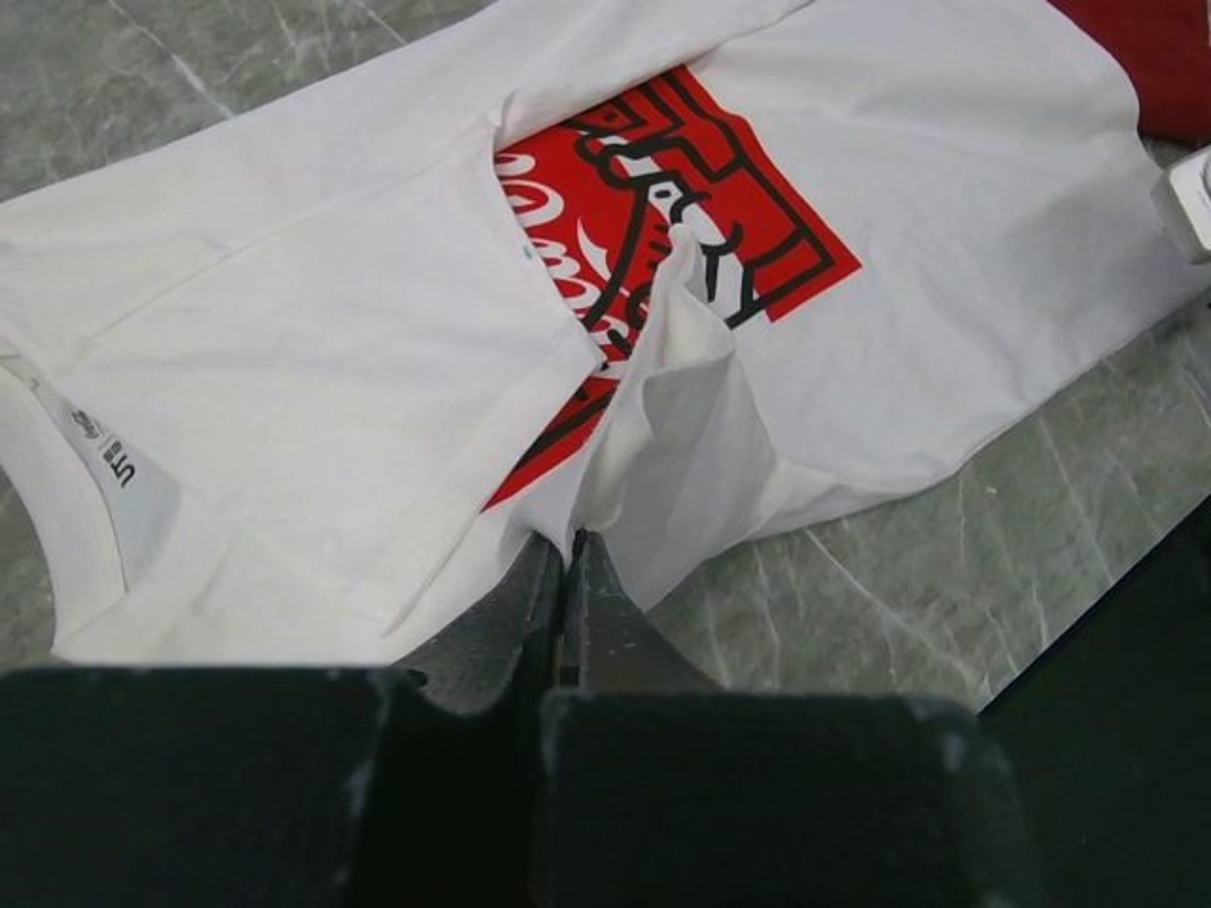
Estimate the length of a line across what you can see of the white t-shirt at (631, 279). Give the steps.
Physical span: about 58.0 cm
Edges: (158, 473), (1125, 78)
Apparent span = sqrt((1125 - 158)^2 + (473 - 78)^2) = 1045 px
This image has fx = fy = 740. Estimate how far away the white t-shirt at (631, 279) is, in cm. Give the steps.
Depth = focal length * physical span / apparent span = 740 * 58.0 / 1045 = 41.1 cm
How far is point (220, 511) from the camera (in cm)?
33.8
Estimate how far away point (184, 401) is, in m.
0.35
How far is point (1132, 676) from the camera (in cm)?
35.7
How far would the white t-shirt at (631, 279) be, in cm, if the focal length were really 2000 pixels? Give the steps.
Depth = focal length * physical span / apparent span = 2000 * 58.0 / 1045 = 111.0 cm
